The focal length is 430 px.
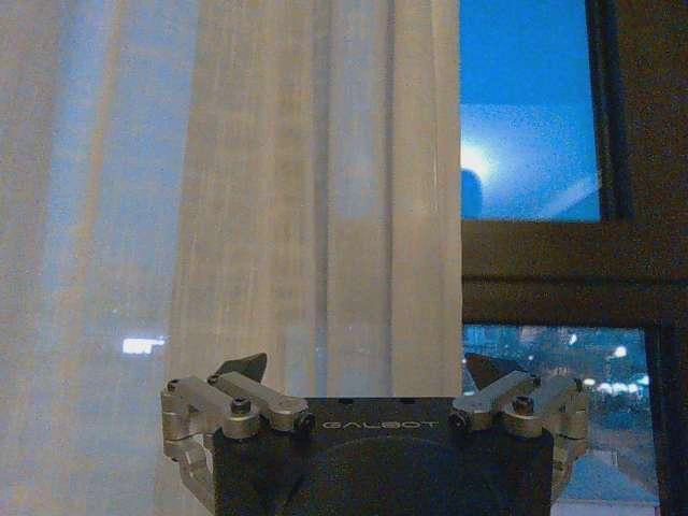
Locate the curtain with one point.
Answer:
(268, 195)

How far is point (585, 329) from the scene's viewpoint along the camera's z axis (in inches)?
20.95
